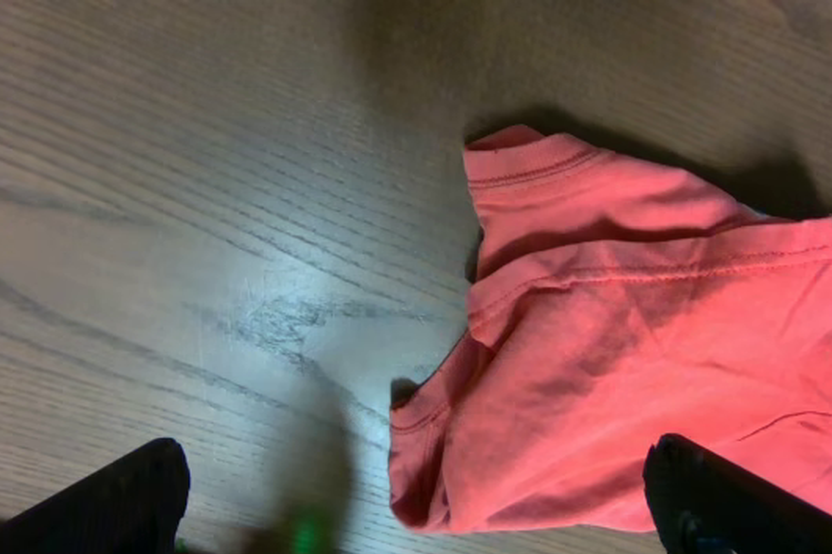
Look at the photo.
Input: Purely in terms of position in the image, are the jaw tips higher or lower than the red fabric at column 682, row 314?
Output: lower
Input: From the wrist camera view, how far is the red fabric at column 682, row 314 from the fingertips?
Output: roughly 0.18 m
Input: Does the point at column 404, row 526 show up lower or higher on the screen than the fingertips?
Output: lower
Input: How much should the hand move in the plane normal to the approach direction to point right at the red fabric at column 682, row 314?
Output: 0.12 m right, 0.04 m down
